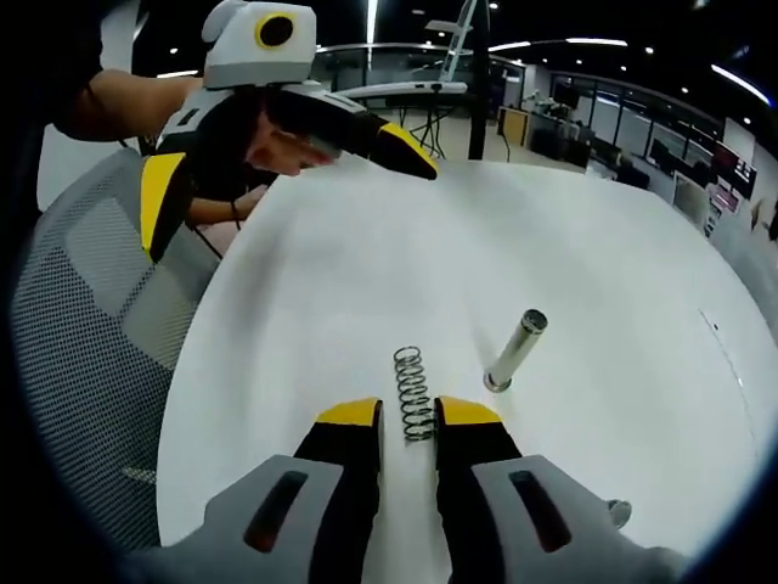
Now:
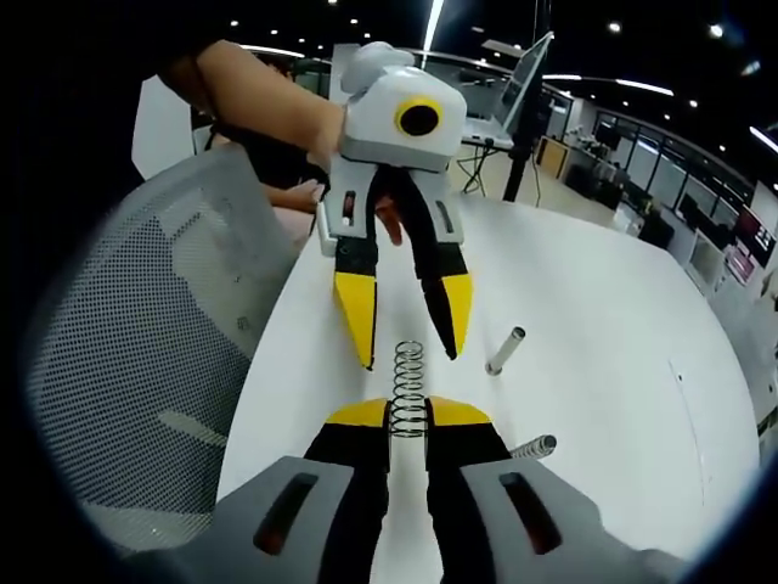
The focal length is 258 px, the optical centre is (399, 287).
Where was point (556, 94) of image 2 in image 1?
[507, 64]
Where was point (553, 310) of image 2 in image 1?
[561, 274]
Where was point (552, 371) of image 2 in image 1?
[582, 362]
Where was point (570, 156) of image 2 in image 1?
[531, 121]
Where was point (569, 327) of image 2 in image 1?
[587, 293]
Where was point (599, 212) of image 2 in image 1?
[570, 172]
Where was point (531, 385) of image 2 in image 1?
[558, 391]
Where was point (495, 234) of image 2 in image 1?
[465, 195]
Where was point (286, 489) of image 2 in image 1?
on the gripper
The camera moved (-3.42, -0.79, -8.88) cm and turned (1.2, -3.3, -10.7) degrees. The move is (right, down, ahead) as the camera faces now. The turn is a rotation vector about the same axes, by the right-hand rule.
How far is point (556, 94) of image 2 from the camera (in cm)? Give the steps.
Same point in image 1: (507, 64)
Lens distortion: too large to triangulate
Estimated depth ≈ 378.1 cm
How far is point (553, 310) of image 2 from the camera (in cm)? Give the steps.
Same point in image 1: (561, 274)
Lens distortion: too large to triangulate
Estimated depth ≈ 29.2 cm
